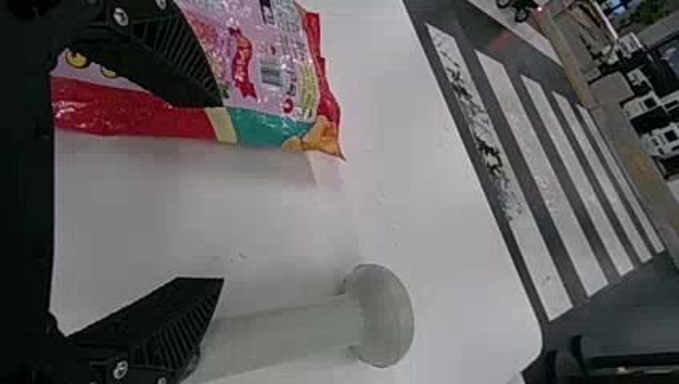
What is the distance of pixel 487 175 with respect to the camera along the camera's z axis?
7.483 feet

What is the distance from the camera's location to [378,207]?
355 millimetres

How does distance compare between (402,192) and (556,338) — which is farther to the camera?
(556,338)

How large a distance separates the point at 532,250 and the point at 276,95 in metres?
2.389

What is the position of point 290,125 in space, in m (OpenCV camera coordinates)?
(-0.044, -0.052, 0.280)

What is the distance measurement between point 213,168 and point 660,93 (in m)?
10.075

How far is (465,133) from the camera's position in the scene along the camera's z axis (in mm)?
2336

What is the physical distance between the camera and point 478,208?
1.557ft

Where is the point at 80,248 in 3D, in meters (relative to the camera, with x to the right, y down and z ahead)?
(-0.146, 0.032, 0.190)

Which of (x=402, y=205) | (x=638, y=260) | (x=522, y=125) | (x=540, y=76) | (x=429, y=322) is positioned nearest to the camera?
(x=429, y=322)

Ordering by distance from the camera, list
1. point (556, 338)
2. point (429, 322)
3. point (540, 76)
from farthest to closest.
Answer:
point (540, 76) > point (556, 338) > point (429, 322)

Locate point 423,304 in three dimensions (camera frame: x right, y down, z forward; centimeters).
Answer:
(7.6, 11.1, 33.7)

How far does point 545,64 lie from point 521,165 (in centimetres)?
297.9

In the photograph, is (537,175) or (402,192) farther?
(537,175)

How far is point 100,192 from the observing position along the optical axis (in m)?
0.208

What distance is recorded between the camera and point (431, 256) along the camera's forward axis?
1.229 ft

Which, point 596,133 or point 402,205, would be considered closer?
point 402,205

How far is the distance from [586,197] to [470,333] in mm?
3836

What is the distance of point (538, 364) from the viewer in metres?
1.784

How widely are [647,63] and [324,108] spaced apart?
972.2 cm

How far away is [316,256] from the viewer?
0.930 ft

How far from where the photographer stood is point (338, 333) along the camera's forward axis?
207 mm

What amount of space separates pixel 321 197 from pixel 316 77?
10.6 cm
